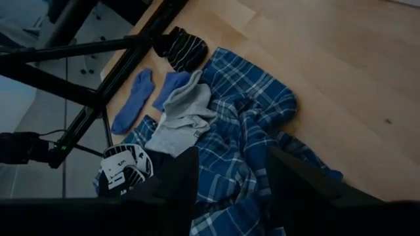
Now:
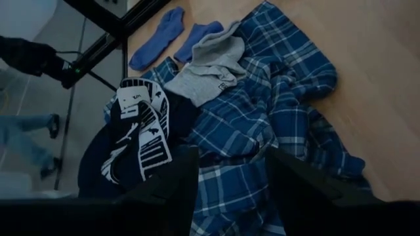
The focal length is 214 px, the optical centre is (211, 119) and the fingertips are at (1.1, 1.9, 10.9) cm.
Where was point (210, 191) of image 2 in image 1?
out of view
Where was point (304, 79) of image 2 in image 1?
[268, 108]
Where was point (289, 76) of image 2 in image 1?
[254, 109]
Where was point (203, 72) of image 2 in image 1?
[177, 125]
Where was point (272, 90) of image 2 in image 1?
[241, 126]
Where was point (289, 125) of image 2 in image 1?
[262, 157]
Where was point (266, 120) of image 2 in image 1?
[240, 158]
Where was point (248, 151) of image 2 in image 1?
[231, 191]
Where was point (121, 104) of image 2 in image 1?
[107, 174]
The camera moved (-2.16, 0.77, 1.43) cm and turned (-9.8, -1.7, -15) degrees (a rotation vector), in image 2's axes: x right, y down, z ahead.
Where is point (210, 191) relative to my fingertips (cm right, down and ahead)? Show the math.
Same point in image 1: out of view, so can't triangulate
Depth by eye ≈ 19.2 cm
Right of the camera = (x - centre x) × depth / focal length = (210 - 211) × 19.2 / 214 = -0.1 cm
Down from the camera = (y - centre y) × depth / focal length = (191 - 119) × 19.2 / 214 = 6.5 cm
Offset = (right, down, depth) - fingertips = (-0.1, 6.5, 19.2) - (1.1, 1.9, 10.9) = (-1.2, 4.6, 8.3) cm
Between the fingers? no
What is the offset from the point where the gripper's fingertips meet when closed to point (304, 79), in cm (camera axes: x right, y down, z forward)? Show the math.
Same point in image 1: (268, 108)
Lens distortion: small
Without the rotation = (268, 108) rotated by (9.8, 1.7, 15) degrees = (282, 87)
Parallax in x = 282 - 304 = -22 px
Pixels from centre = 282 - 211 = 71 px
Depth = (focal length × move right - pixels from centre × move ahead) / parallax = (214 × (-2.16) - 71 × 1.43) / (-22) = (-462.24 - 101.53) / (-22) = -563.77 / (-22) = 25.6 cm
Right of the camera = (x - centre x) × depth / focal length = (304 - 211) × 25.6 / 214 = 11.1 cm
Down from the camera = (y - centre y) × depth / focal length = (79 - 119) × 25.6 / 214 = -4.8 cm
Offset = (right, down, depth) - fingertips = (11.1, -4.8, 25.6) - (1.1, 1.9, 10.9) = (10.0, -6.7, 14.7) cm
Between the fingers? no
